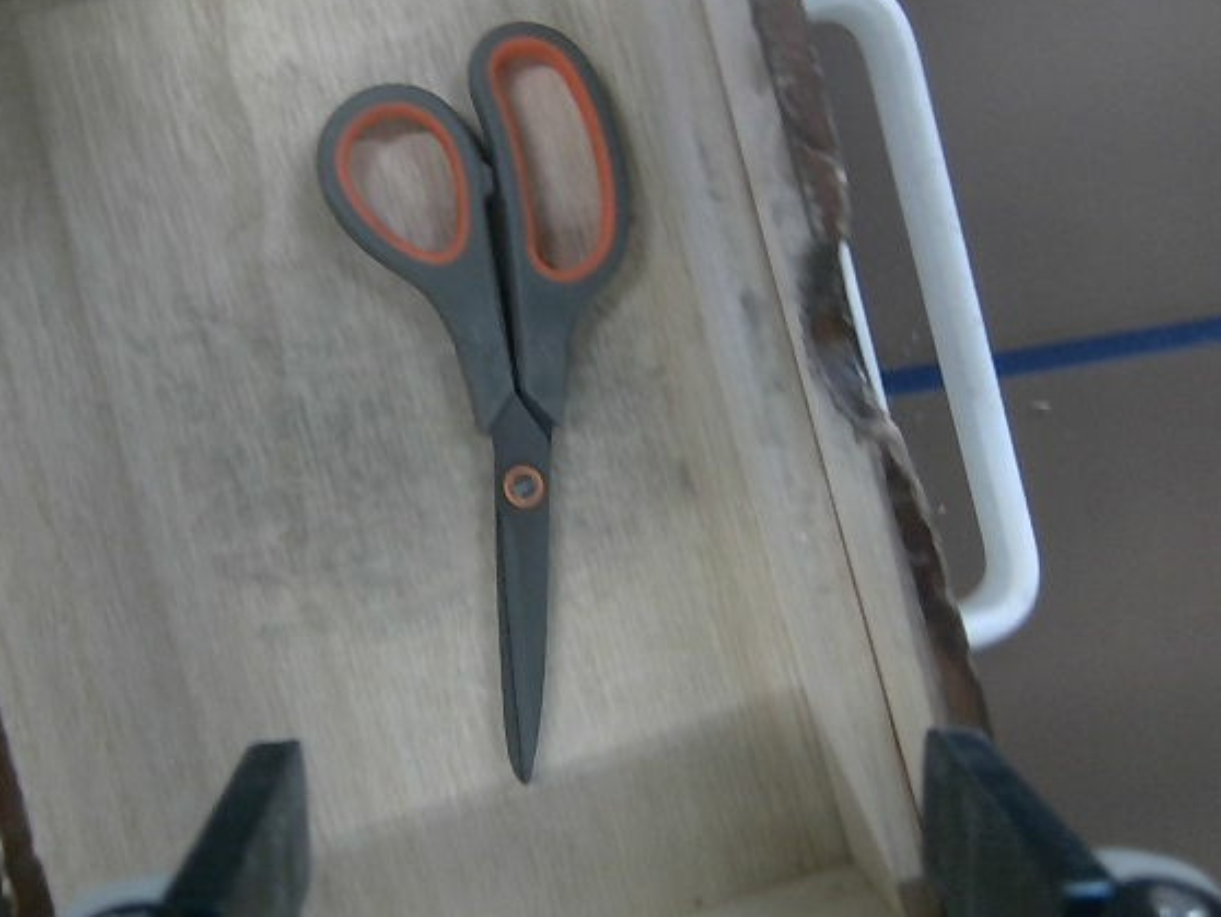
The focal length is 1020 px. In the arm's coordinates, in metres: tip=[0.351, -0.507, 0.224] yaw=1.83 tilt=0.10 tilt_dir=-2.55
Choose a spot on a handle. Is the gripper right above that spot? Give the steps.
Handle: pixel (850, 3)
Where the gripper would land: (594, 602)
Error right in the picture ≈ 0.062 m
Error up in the picture ≈ 0.146 m
Picture right, in the arm's axes = (cos(yaw), sin(yaw)) = (cos(1.83), sin(1.83)) = (-0.256, 0.967)
Picture up, in the arm's axes = (-sin(yaw), cos(yaw)) = (-0.967, -0.256)
Move = error right × picture right + error up × picture up = 0.062 × (-0.256, 0.967) + 0.146 × (-0.967, -0.256) = (-0.157, 0.023) m
New position = tip + move = (0.351, -0.507) + (-0.157, 0.023) = (0.194, -0.484) m
Length of the move = √((-0.157)² + 0.023²) = 0.159 m
Lined up (within 0.02 m)? 0.159 ≥ 0.02, so no
